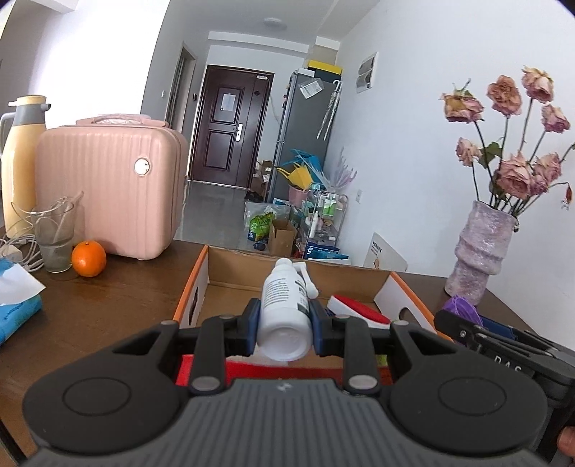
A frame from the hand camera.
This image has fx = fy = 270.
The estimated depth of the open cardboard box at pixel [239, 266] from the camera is 16.8 inches.
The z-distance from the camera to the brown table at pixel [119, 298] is 13.2 inches.
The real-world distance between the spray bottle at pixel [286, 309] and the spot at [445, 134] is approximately 47.9 inches.
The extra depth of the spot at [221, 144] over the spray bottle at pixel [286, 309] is 168.4 inches.
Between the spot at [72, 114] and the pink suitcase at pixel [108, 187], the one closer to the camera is the pink suitcase at pixel [108, 187].
